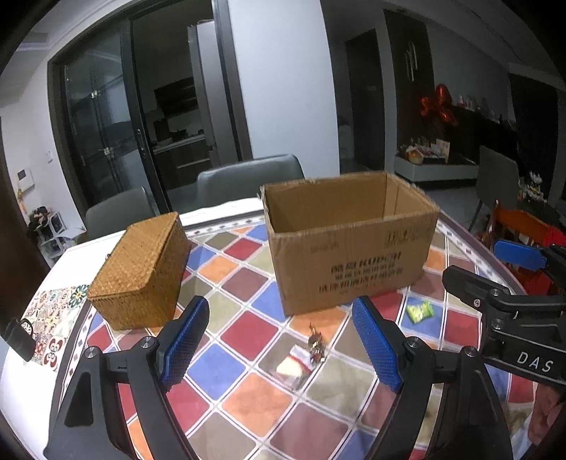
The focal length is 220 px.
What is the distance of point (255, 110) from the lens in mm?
1157

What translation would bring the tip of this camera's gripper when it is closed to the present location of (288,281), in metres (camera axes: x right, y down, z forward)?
(0.010, 0.015, 0.134)

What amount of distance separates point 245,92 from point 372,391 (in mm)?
1428

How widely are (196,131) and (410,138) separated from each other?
310.6 cm

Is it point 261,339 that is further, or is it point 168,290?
point 168,290

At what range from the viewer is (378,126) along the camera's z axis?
2.438 metres

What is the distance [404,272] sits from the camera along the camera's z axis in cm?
29.0

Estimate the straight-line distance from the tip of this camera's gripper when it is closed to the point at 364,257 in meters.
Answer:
0.165

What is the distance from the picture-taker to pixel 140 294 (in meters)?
0.273

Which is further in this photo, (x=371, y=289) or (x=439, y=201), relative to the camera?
(x=439, y=201)

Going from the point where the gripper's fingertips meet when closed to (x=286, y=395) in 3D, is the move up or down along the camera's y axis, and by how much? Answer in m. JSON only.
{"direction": "down", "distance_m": 0.152}

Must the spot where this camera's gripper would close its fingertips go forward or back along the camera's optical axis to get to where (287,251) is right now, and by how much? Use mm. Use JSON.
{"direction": "forward", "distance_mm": 106}

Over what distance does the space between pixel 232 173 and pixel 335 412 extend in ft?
2.303

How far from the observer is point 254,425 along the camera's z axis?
18.4 centimetres

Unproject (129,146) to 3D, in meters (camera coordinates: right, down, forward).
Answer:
(-1.105, -0.692, 1.203)

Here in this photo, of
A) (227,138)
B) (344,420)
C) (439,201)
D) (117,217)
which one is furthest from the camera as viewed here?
(439,201)

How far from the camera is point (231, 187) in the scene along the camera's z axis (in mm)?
704

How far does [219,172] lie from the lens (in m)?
0.693

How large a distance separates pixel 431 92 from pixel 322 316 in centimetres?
295.5

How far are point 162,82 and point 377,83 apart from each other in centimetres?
308.9

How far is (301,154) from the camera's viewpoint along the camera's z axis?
1365 millimetres

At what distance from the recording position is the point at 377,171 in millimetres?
2787

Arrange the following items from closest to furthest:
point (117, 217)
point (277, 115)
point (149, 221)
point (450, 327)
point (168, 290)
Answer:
point (450, 327), point (168, 290), point (149, 221), point (117, 217), point (277, 115)

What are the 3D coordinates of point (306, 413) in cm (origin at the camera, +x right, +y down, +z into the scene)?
(3.0, 20.0, 19.2)

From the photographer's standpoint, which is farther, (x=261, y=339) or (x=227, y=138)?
(x=227, y=138)

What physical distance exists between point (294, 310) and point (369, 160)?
327.4cm

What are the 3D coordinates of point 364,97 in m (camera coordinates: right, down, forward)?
(1.242, -2.111, 2.538)
